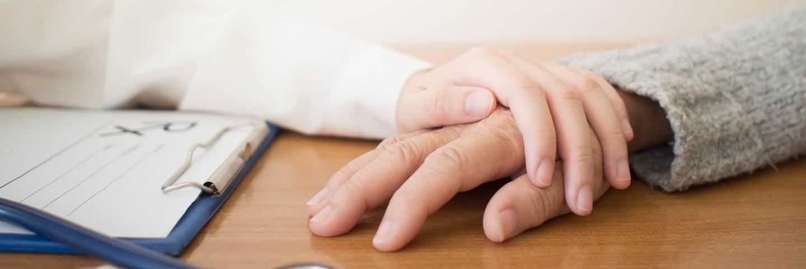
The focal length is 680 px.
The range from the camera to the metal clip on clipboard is 52cm.
